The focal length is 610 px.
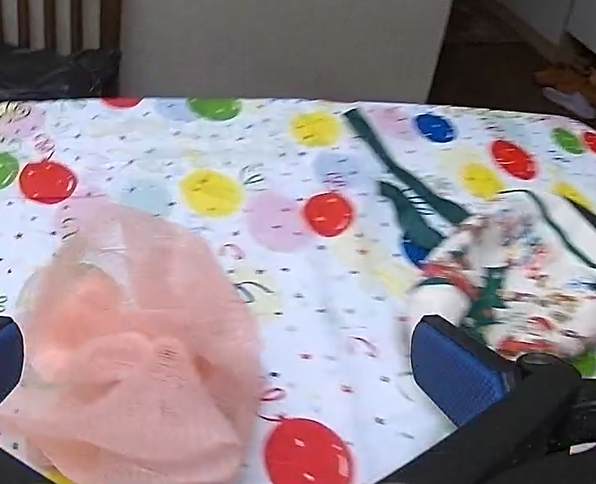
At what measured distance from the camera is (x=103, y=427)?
0.192 metres

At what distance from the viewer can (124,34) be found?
1039mm

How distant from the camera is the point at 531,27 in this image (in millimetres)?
2509

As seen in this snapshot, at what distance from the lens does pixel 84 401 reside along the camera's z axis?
198mm

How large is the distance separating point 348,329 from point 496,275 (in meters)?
0.106

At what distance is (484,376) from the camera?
0.102 metres

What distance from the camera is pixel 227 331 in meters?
0.212

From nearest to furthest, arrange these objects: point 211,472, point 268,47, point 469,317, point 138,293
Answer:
point 211,472
point 138,293
point 469,317
point 268,47

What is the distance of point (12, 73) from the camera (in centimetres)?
86.7

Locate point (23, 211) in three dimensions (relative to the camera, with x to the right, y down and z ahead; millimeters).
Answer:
(-170, -17, 351)

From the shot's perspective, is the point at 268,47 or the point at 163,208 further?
the point at 268,47

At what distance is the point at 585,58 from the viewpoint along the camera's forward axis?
229.4 cm

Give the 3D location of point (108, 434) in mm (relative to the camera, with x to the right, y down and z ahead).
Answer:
(-62, 67, 192)

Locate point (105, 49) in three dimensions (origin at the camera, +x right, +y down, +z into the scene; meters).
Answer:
(-0.319, -0.320, 0.941)

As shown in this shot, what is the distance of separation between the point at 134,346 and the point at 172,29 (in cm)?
97.8

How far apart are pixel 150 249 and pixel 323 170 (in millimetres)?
224

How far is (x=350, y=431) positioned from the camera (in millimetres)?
285

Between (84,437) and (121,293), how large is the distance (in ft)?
0.179

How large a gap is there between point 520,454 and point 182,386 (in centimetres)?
14.3

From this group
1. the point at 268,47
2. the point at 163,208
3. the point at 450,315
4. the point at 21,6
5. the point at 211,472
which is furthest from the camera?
the point at 268,47

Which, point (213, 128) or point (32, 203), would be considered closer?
point (32, 203)

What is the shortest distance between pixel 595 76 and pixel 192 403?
245.6cm

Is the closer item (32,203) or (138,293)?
(138,293)
